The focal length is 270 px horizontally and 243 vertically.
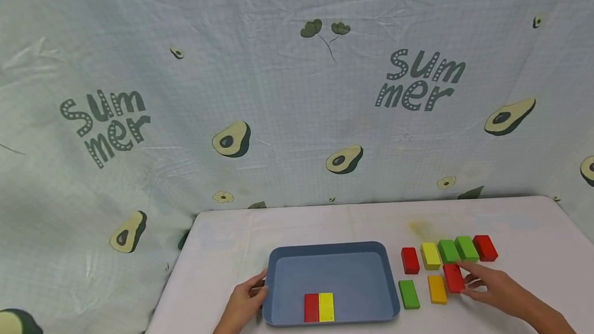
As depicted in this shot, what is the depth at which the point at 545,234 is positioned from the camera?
602 millimetres

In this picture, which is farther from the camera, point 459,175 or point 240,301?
point 459,175

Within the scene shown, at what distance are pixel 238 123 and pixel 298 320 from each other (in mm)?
463

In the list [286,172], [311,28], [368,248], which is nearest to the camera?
[311,28]

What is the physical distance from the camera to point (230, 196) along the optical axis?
0.762 metres

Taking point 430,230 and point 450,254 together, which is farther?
point 430,230

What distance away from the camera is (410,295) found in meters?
0.536

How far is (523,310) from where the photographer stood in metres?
0.397

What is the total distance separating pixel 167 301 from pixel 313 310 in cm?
32.0

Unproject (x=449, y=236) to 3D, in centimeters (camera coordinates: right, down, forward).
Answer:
(36.5, 18.5, 62.7)

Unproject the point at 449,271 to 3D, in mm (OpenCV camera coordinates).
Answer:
(317, 240, 538)

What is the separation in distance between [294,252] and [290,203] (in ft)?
0.578

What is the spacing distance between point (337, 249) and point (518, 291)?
350mm

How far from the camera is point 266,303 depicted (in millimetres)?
578

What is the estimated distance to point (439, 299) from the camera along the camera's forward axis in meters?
0.528

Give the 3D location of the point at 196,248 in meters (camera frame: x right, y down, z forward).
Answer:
(-0.253, 0.231, 0.703)

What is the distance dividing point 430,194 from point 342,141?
32.9cm

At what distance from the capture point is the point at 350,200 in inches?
30.44

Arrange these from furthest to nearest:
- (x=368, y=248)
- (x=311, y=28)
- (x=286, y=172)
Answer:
(x=286, y=172) > (x=368, y=248) > (x=311, y=28)

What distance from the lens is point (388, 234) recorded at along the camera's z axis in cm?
65.8

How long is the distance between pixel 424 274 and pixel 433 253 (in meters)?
0.058

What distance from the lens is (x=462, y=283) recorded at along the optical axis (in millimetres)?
509

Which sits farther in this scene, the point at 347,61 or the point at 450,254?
the point at 450,254
